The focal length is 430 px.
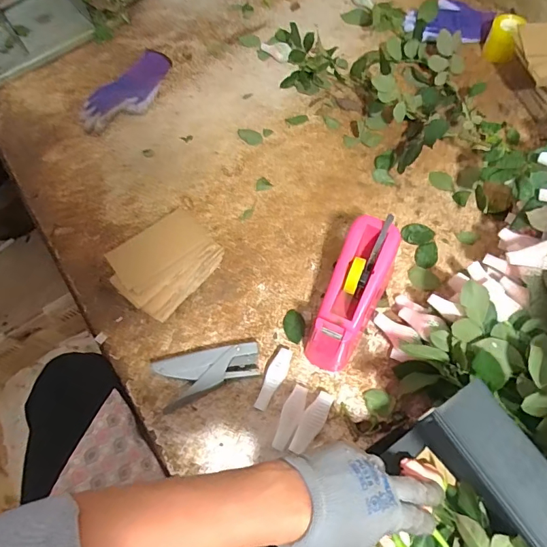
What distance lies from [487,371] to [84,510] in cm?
43.8

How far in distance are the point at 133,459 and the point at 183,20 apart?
90.5 centimetres

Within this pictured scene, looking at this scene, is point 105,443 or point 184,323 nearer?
point 105,443

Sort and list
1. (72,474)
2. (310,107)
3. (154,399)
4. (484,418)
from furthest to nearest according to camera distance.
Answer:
1. (310,107)
2. (154,399)
3. (72,474)
4. (484,418)

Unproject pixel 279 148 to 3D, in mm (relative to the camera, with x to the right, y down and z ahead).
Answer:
(11, -228, 785)

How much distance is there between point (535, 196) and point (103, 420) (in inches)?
25.19

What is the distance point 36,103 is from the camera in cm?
85.7

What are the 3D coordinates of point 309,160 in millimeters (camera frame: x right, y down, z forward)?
(65, -203, 770)

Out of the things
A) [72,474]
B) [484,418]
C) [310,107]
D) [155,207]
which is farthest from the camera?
[310,107]

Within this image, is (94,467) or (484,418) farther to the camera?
(94,467)

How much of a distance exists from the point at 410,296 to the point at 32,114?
31.07 inches

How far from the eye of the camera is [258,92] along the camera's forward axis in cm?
84.7

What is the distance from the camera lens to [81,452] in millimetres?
509

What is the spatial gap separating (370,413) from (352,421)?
1.05 inches

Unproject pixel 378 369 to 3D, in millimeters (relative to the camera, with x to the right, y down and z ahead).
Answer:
(150, 136, 612)

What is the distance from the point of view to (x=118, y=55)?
0.920m

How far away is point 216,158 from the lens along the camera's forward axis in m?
0.780

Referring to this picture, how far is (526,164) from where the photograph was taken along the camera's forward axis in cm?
59.7

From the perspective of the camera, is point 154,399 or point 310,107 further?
point 310,107

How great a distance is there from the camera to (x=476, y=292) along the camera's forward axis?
538mm

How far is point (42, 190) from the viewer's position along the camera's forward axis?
73.0 cm

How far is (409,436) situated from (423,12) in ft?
2.682

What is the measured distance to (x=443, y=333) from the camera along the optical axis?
21.31 inches
